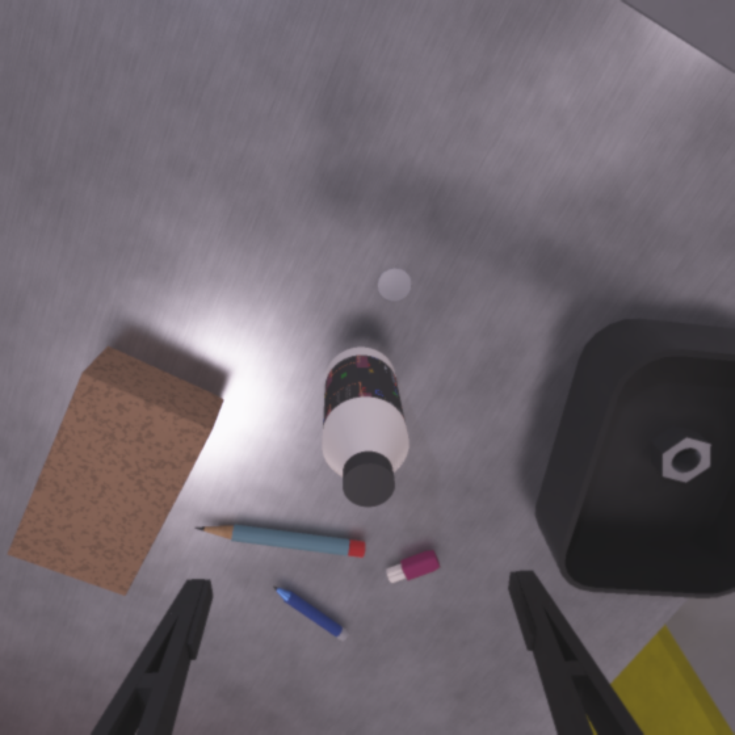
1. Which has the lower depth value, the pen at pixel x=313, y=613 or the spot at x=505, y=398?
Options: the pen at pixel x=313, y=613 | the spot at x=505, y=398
the spot at x=505, y=398
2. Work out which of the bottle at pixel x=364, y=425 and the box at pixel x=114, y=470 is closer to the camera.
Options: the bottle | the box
the bottle
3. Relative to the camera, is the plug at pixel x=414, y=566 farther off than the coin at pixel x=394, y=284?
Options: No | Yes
Yes
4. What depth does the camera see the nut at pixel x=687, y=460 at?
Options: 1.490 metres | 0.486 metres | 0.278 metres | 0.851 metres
0.486 metres
